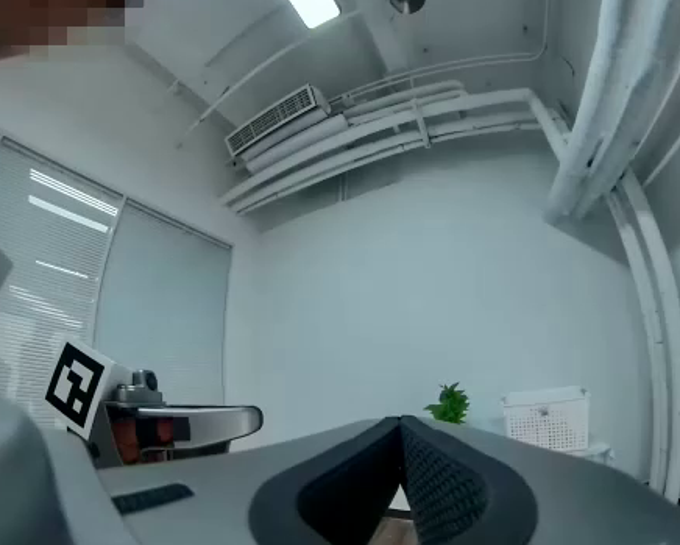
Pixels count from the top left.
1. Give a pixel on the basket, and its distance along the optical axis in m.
546,419, 0.54 m
